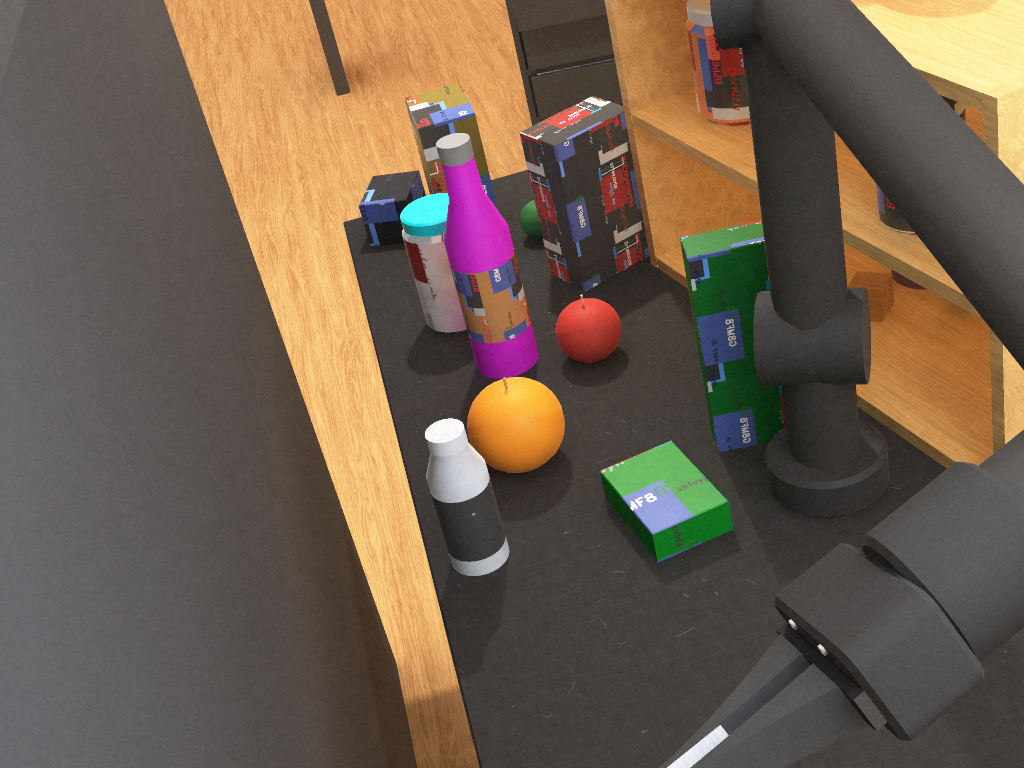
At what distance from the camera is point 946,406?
1150 mm

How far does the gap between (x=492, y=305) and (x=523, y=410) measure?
6.28 inches

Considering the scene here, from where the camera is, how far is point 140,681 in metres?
0.601

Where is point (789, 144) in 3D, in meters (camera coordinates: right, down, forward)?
(0.183, -0.158, 0.943)

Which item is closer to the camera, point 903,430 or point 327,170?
point 903,430

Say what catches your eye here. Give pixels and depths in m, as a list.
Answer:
- box (666, 501): 1.098 m
- bottle (464, 500): 1.076 m

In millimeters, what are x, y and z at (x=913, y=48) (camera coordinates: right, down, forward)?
(270, -225, 963)

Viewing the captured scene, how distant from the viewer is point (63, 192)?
0.734 meters

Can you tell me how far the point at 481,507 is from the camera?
1086 mm

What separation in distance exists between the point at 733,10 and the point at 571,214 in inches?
20.05

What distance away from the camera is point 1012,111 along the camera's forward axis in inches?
34.90

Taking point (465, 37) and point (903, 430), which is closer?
point (903, 430)

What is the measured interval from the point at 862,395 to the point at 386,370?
0.464m

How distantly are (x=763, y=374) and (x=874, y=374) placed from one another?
207mm

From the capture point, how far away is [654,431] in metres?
1.225

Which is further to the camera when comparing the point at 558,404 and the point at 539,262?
the point at 539,262

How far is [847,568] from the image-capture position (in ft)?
1.953

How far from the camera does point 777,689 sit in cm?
59.0
